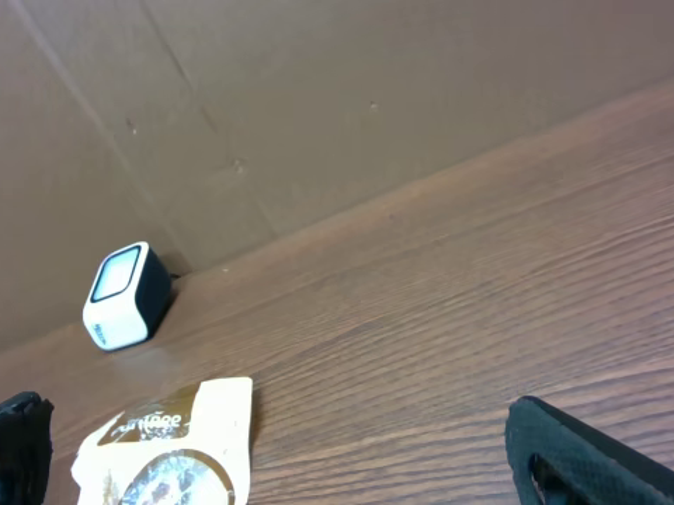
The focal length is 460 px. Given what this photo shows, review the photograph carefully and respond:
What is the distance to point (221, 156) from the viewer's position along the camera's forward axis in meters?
0.60

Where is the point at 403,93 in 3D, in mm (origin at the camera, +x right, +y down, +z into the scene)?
(78, -191, 555)

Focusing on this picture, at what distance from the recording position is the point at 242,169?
604 mm

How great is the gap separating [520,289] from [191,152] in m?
0.43

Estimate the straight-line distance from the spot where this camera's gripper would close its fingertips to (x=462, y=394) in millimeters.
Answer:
240

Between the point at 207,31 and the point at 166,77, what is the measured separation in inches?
3.05

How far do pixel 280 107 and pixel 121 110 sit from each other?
208 millimetres

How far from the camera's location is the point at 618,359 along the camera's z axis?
286 millimetres

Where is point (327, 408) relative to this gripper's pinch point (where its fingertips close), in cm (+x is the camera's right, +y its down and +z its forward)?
(0.3, 8.3, 25.0)

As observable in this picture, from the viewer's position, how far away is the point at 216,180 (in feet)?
2.01

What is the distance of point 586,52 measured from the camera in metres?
0.53

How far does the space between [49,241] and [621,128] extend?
0.77m

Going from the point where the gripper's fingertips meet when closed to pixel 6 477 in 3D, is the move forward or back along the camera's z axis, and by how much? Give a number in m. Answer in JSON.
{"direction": "back", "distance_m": 0.019}

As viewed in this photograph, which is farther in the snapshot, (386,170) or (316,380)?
(386,170)

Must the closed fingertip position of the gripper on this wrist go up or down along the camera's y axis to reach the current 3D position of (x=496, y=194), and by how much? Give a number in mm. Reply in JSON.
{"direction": "up", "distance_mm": 96}

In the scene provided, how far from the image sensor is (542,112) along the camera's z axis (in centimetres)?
56.7

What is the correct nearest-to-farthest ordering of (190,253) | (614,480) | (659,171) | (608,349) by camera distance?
(614,480) < (608,349) < (659,171) < (190,253)

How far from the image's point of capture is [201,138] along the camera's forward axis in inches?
22.91

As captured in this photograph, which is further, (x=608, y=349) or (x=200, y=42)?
(x=200, y=42)

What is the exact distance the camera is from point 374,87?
1.807ft

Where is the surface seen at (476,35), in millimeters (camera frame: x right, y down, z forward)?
(154, -242, 523)

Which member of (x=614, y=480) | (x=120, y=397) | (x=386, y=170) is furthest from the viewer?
(x=386, y=170)

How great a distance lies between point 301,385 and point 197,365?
14.7cm

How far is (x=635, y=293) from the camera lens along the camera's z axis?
0.32m

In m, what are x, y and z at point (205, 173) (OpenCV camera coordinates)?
(-0.180, -0.109, 0.608)

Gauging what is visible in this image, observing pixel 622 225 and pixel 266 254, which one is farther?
pixel 266 254

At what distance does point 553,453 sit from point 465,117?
1.767 ft
